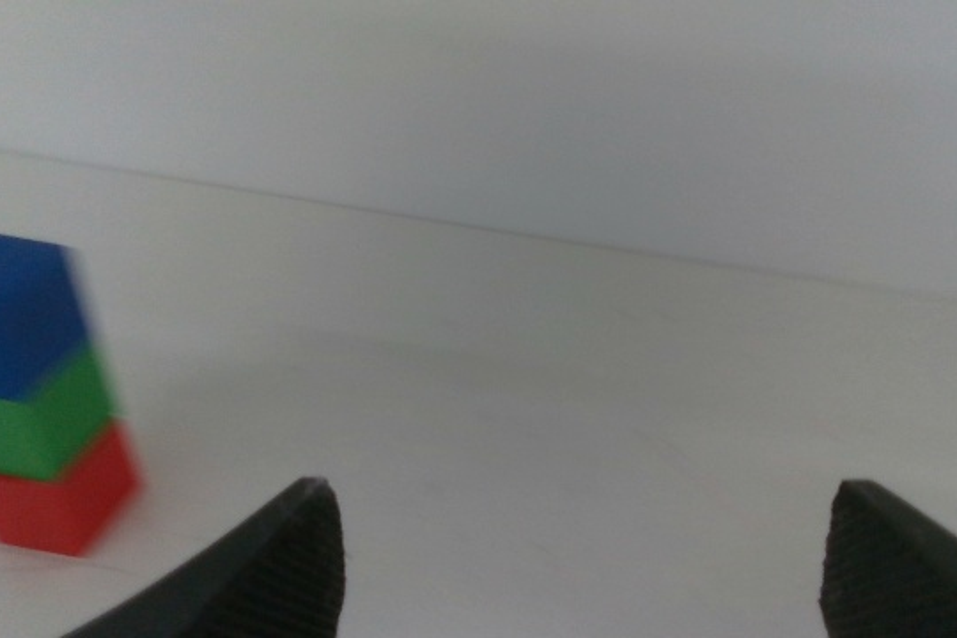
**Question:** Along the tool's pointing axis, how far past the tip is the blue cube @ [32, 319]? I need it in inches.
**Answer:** about 8.2 in

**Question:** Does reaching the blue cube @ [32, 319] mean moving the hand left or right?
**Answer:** left

